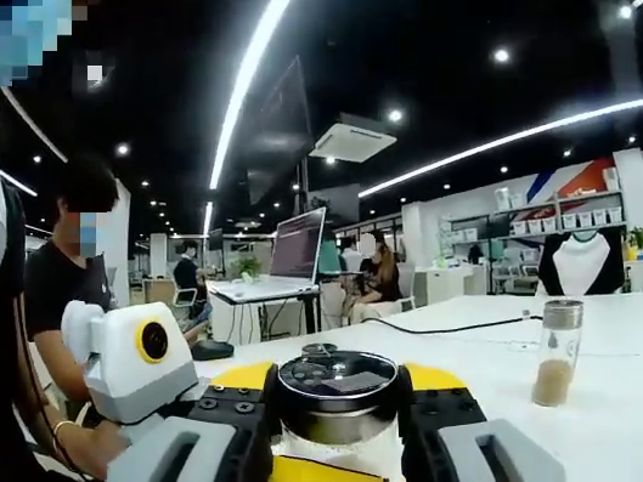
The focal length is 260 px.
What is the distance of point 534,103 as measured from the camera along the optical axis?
225.2 cm

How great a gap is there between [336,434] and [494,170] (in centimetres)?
598.8

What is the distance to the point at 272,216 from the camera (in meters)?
5.507

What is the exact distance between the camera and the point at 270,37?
1.405 metres

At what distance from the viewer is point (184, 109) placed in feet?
8.613

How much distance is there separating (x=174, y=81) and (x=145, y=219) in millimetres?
4626

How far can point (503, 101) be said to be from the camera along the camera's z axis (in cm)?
242.7

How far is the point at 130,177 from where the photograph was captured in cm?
404.5

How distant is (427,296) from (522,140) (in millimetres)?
3343

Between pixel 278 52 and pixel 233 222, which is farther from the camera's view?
pixel 233 222

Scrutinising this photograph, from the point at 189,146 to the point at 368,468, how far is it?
14.122 feet

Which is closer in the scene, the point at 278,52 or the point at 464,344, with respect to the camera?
the point at 464,344

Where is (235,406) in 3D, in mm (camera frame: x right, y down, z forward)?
(-28, 51, 65)

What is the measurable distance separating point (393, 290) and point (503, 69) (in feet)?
9.293

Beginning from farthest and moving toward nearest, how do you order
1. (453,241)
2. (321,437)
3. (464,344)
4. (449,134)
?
(453,241) > (449,134) > (464,344) > (321,437)

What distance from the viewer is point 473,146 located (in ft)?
11.223

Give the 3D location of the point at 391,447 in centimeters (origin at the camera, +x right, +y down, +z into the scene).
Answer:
(6.6, 20.3, 18.4)

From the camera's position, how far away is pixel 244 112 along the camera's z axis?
293.0cm

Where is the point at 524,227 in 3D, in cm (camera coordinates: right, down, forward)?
(393.0, -30.8, 385.6)

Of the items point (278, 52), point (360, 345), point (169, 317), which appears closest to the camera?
point (169, 317)

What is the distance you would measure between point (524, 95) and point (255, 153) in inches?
138.15

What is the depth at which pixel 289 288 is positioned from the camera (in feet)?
2.466

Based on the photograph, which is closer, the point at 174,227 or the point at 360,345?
the point at 360,345
